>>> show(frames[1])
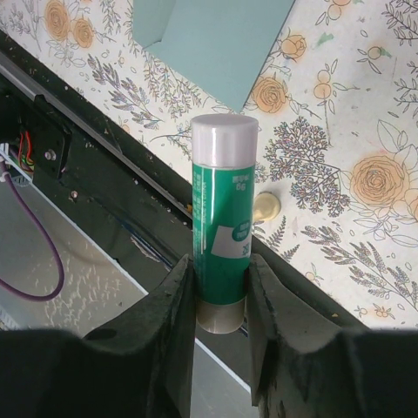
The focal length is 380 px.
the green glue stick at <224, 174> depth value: 108 millimeters
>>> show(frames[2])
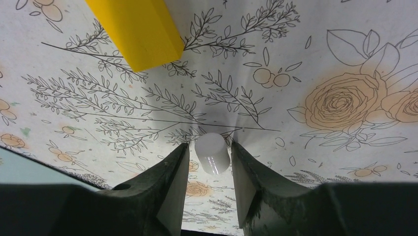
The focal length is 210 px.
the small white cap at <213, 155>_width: 20 millimeters
